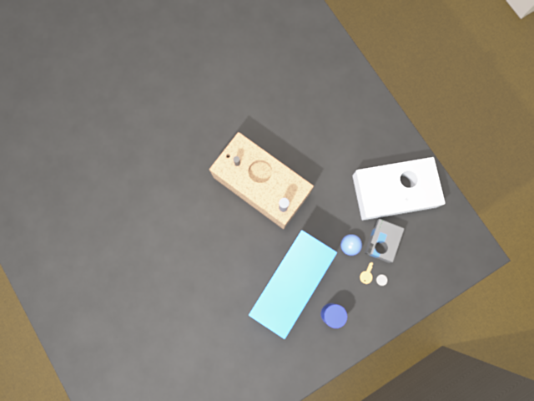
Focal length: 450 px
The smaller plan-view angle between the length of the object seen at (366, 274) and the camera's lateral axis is 86°.
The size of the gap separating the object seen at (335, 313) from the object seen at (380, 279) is 3 inches.
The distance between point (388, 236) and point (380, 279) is 3 inches.
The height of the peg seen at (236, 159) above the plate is 1 inch.
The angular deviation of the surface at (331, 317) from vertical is 90°.
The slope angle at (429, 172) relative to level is 0°.
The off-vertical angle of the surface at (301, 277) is 90°.
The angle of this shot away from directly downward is 10°.
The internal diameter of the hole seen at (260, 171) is 2 inches.
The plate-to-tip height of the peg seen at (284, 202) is 2 inches.
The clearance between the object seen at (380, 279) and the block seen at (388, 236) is 1 inch.
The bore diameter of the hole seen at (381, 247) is 1 inch.
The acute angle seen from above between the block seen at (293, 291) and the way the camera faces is 35°.
